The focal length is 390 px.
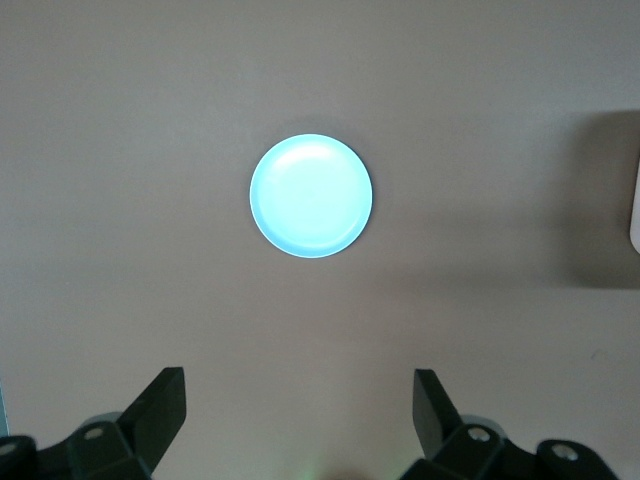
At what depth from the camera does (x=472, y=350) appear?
0.622 m

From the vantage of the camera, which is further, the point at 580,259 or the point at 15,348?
the point at 15,348

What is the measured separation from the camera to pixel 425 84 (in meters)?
0.554

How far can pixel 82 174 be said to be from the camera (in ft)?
2.068

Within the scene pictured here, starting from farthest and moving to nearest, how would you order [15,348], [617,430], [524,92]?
[15,348]
[617,430]
[524,92]

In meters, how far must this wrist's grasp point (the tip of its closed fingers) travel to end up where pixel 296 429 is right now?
0.581

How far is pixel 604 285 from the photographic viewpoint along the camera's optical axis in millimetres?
582

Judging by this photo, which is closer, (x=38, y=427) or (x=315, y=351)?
(x=315, y=351)

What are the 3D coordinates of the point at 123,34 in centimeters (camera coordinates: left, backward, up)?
(30.3, -58.2, 31.8)

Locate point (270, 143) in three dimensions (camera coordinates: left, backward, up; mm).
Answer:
(81, -592, 154)

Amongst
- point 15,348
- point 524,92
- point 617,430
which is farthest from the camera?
point 15,348

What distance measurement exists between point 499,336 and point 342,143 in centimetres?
39.0

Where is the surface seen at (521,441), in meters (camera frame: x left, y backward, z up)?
(-0.332, -0.643, -0.330)

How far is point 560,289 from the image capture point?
0.590 metres

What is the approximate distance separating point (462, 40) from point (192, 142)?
424 millimetres

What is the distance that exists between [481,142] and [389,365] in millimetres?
378

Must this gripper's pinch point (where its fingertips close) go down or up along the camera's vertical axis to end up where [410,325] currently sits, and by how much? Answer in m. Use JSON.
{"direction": "down", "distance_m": 0.068}

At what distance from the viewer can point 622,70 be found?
527 mm

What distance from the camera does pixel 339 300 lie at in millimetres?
628

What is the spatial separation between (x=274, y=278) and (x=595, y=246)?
0.492m

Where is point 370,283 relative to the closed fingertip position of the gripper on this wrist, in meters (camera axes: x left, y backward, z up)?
(-0.085, -0.453, 0.000)

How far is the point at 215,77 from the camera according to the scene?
58.1 centimetres

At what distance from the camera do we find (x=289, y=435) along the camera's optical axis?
0.684 m

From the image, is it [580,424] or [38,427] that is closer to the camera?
[580,424]

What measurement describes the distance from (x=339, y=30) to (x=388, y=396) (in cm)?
57.8

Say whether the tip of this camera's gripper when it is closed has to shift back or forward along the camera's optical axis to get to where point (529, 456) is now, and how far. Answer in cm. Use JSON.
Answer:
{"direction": "back", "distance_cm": 6.1}

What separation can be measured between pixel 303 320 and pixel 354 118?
1.078ft
